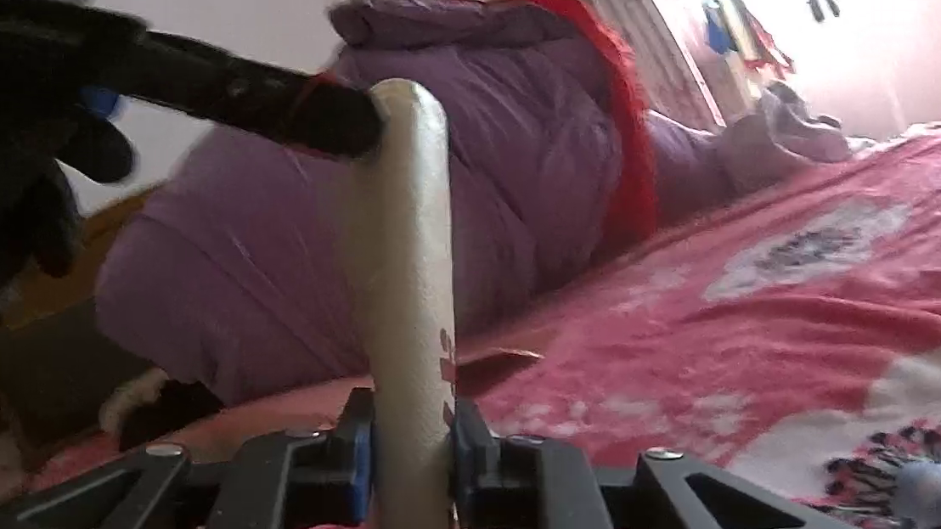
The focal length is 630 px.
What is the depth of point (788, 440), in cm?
26.7
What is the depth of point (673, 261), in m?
0.773
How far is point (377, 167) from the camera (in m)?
0.160
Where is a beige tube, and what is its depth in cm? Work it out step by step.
Location: (411, 317)
Edges: (362, 333), (454, 329)
Span in pixels = √((454 − 362)² + (333 − 329)²) = 92 px
Physical span ≈ 1.9 cm
Depth = focal length × physical span ÷ span in pixels = 630 × 1.9 ÷ 92 = 13.0 cm
